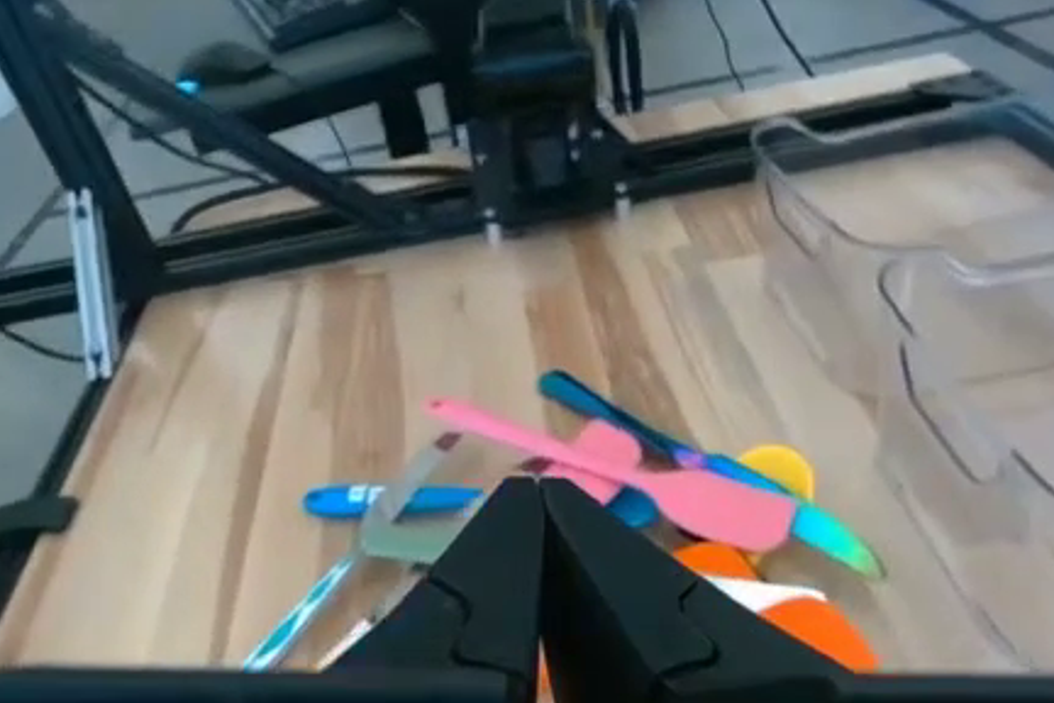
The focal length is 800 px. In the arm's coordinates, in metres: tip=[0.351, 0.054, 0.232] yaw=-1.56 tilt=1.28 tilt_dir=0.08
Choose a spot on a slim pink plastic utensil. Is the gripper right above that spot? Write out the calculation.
Slim pink plastic utensil: pixel (733, 513)
Spot straight below the gripper: below the image
Gap right in the image ≈ 0.074 m
Gap up in the image ≈ 0.185 m
Image right, in the arm's axes = (cos(yaw), sin(yaw)) = (cos(-1.56), sin(-1.56)) = (0.011, -1.000)
Image up, in the arm's axes = (-sin(yaw), cos(yaw)) = (1.000, 0.011)
Move = gap right × image right + gap up × image up = 0.074 × (0.011, -1.000) + 0.185 × (1.000, 0.011) = (0.186, -0.072) m
Goal = tip + move = (0.351, 0.054) + (0.186, -0.072) = (0.537, -0.018) m
Length of the move = √(0.186² + (-0.072)²) = 0.199 m
Lined up (within 0.02 m)? 0.199 ≥ 0.02, so no
